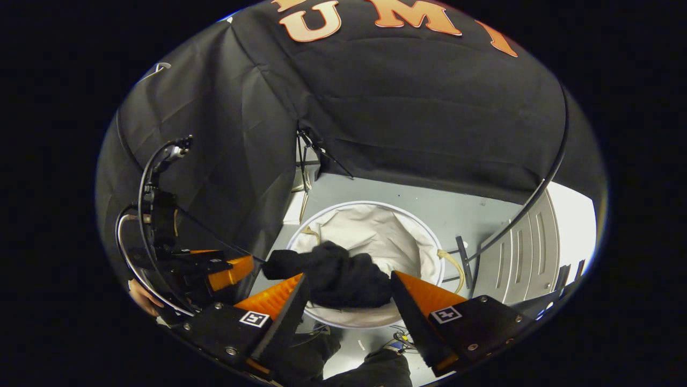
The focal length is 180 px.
[INFO] nearer item, the spot at pixel (407, 192) vs the spot at pixel (378, 120): the spot at pixel (378, 120)
[INFO] the spot at pixel (378, 120) / the spot at pixel (254, 137) distance: 686 mm
[INFO] the spot at pixel (470, 187) depth: 831 mm
